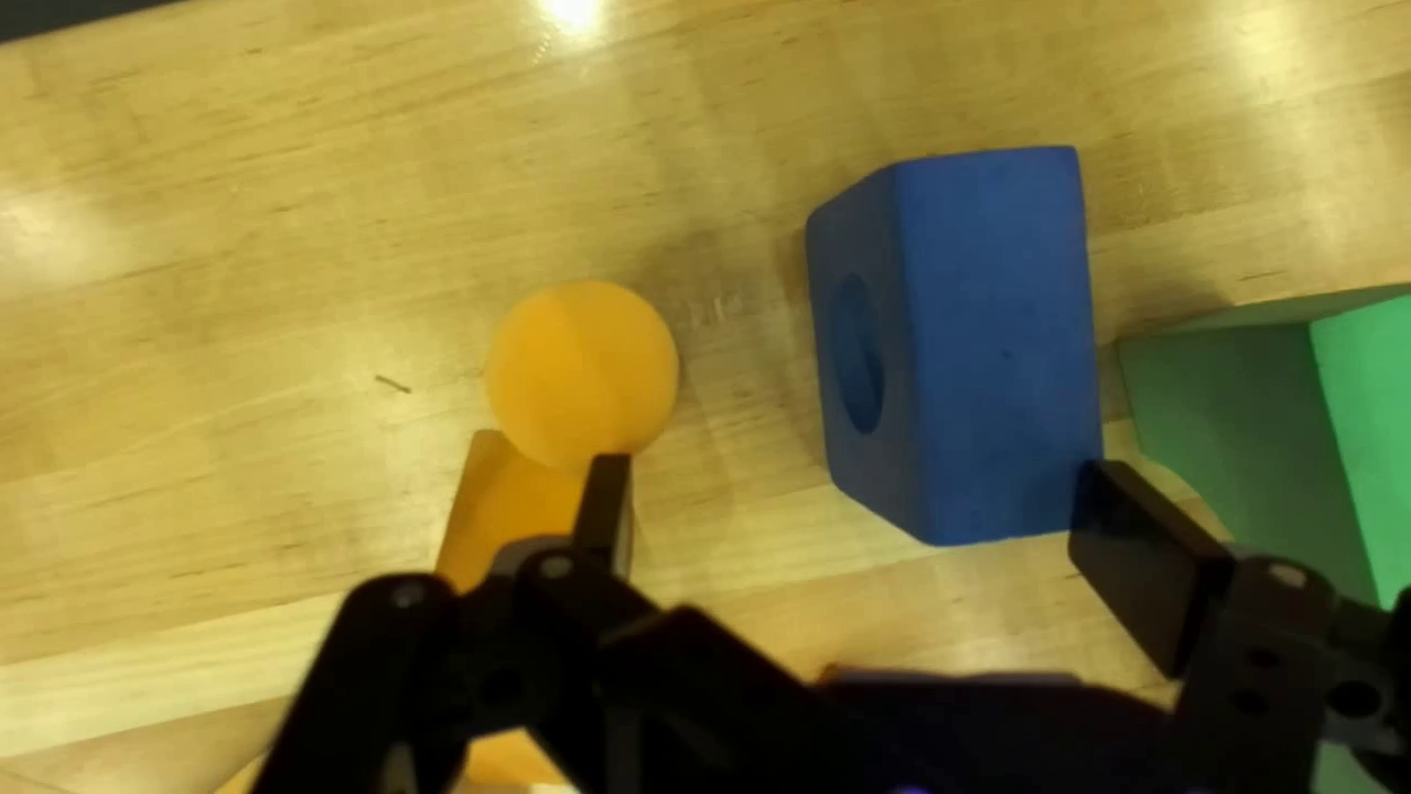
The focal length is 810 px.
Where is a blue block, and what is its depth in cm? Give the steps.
Position in the image: (948, 244)
Opposite edges: (938, 158), (972, 542)
Size in the image = √((972 − 938)² + (542 − 158)²) = 386 px
True size ≈ 7.4 cm
Distance = focal length × true size ÷ size in the image = 810 × 7.4 ÷ 386 = 15.5 cm
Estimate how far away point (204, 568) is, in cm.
23.6
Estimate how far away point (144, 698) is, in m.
0.237
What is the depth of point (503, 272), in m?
0.232
